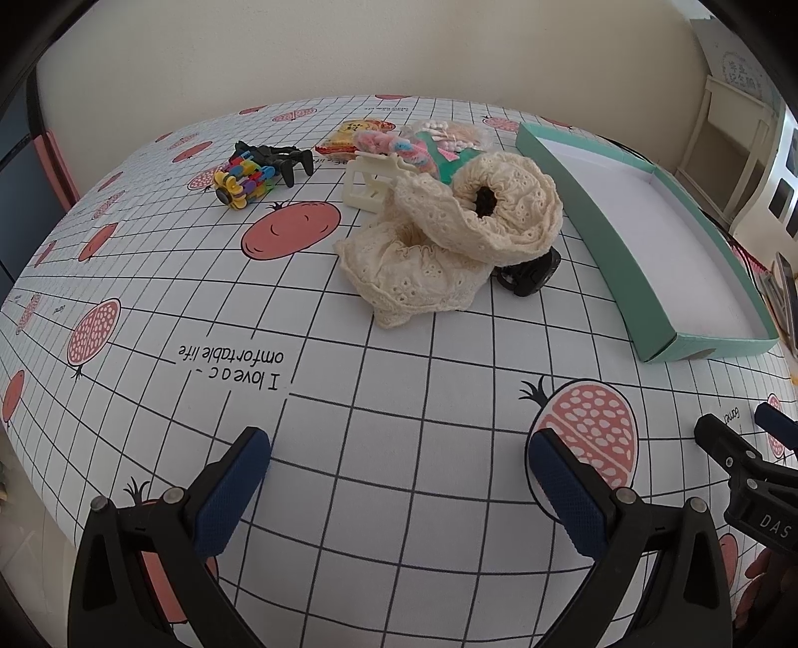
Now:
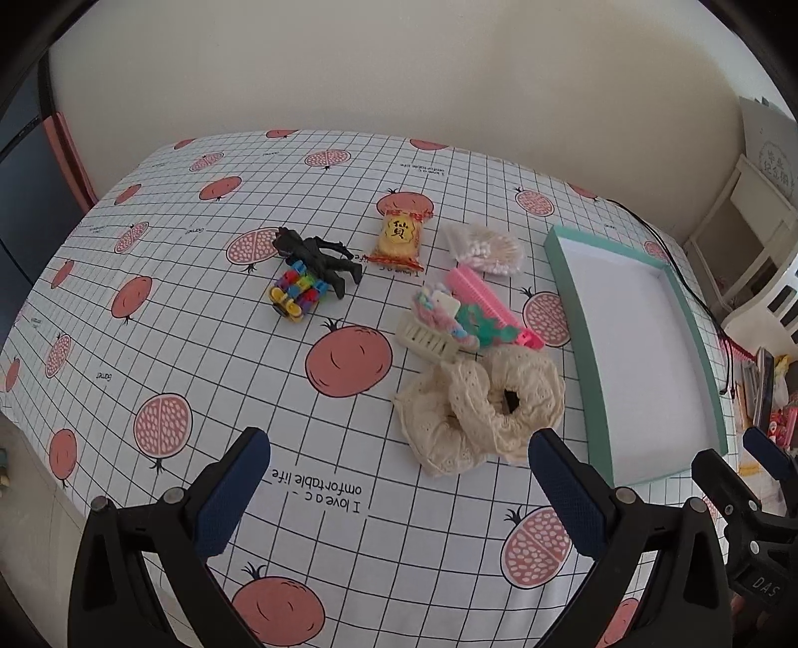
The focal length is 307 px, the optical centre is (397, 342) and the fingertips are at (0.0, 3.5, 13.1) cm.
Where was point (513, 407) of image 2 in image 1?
[491, 209]
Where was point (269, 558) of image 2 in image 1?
[154, 469]
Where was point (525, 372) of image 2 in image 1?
[492, 161]
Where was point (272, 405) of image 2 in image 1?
[197, 281]
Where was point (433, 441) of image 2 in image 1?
[379, 260]
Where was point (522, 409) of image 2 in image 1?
[501, 203]
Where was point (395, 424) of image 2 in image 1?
[338, 274]
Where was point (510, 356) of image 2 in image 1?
[472, 159]
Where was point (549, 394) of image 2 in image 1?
[533, 182]
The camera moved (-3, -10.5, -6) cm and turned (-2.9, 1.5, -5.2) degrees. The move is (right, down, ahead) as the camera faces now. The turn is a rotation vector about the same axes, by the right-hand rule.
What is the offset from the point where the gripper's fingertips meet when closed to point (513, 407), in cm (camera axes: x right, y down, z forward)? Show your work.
Match in image 1: (491, 209)
Lens distortion: large, but it has little effect on this depth
Corrected for the turn = (491, 209) rotated by (2.9, -1.5, 5.2) degrees = (497, 200)
Parallax in y = 200 - 407 = -207 px
Pixels from centre = 200 - 342 = -142 px
Depth = (focal length × move down - pixels from centre × move ahead) / parallax = (307 × (-10.5) - (-142) × (-6)) / (-207) = (-3223.5 - 852) / (-207) = -4075.5 / (-207) = 19.7 cm
Right of the camera ≈ 8.0 cm
Down from the camera ≈ 4.5 cm
Offset = (right, down, depth) - fingertips = (8.0, 4.5, 19.7) - (0.0, 3.5, 13.1) = (8.0, 1.0, 6.6) cm
Between the fingers? no
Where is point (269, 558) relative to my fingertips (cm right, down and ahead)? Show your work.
Match in image 1: (154, 469)
Lens distortion: too large to triangulate
Depth by eye ≈ 15.9 cm
Right of the camera ≈ -8.9 cm
Down from the camera ≈ 14.9 cm
Offset = (right, down, depth) - fingertips = (-8.9, 14.9, 15.9) - (0.0, 3.5, 13.1) = (-8.9, 11.4, 2.8) cm
Between the fingers? no
